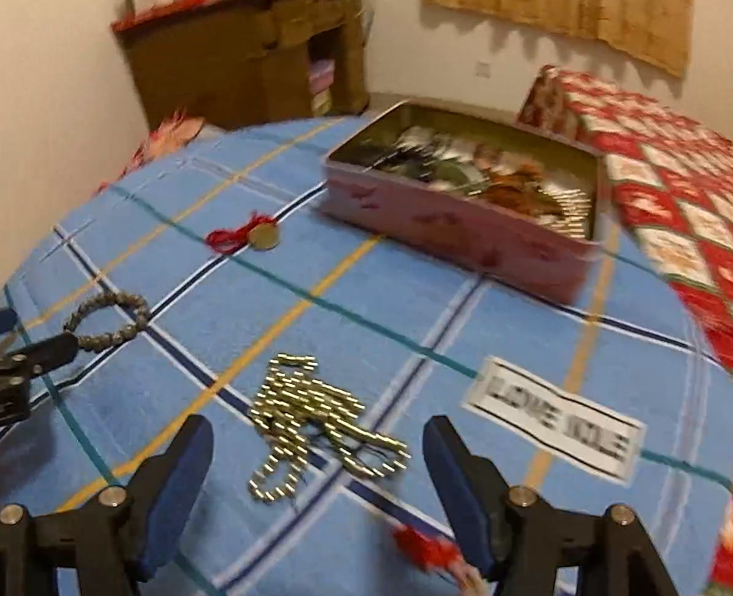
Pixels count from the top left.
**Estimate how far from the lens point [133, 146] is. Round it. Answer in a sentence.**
Looking through the camera, point [133, 146] is about 117 cm away.

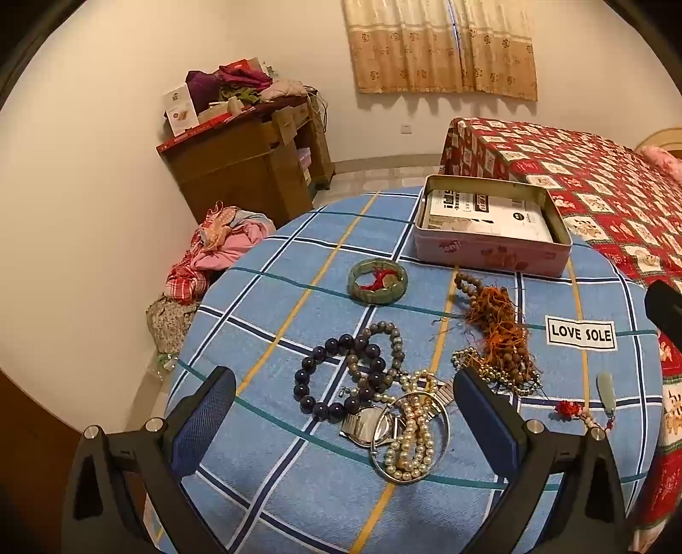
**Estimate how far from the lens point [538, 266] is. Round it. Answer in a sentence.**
Looking through the camera, point [538, 266] is about 24 cm away.

